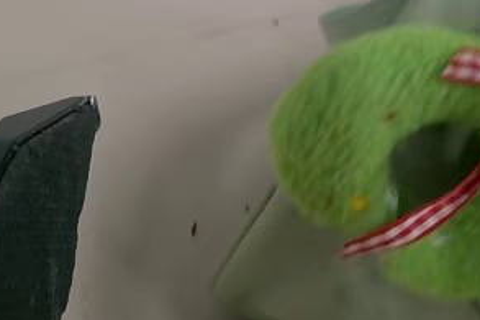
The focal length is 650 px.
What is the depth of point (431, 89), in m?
0.133
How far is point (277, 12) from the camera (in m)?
0.411
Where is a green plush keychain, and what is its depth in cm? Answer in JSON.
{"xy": [413, 145], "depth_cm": 13.7}
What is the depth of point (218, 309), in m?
0.218
